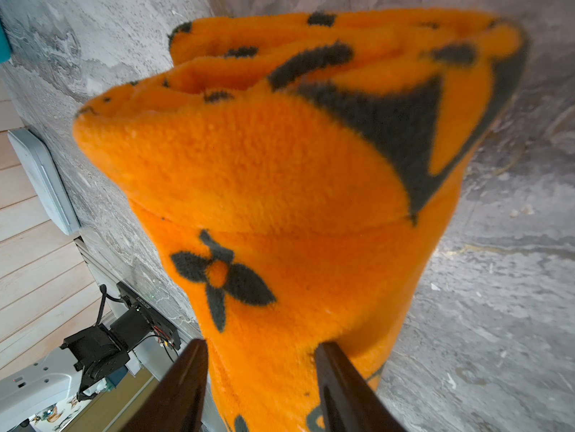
(1) Which is farther from the spot the photo was taken from, the surface at x=20, y=331 or the surface at x=87, y=220?
Solution: the surface at x=20, y=331
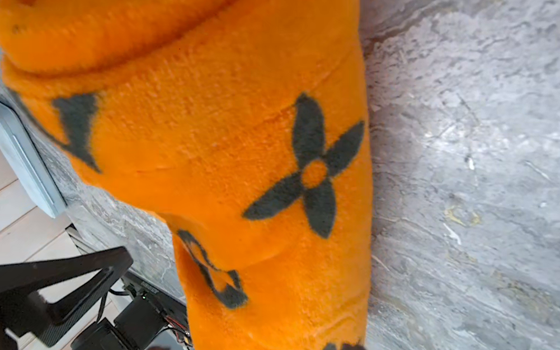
(2) Which is farther from the spot the photo was taken from, the surface at x=476, y=114 or the surface at x=327, y=154?
Solution: the surface at x=476, y=114
